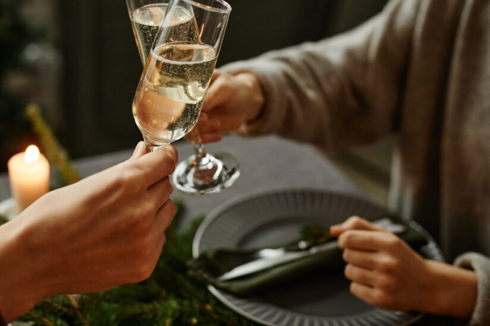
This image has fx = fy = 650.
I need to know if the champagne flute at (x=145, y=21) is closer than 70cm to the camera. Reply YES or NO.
YES
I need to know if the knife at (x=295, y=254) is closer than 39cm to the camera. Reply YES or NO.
NO
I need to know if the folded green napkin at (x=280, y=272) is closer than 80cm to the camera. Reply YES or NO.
YES
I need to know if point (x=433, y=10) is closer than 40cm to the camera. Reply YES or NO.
NO
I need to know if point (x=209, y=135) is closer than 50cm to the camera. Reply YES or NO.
NO
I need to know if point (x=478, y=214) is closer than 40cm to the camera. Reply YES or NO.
NO
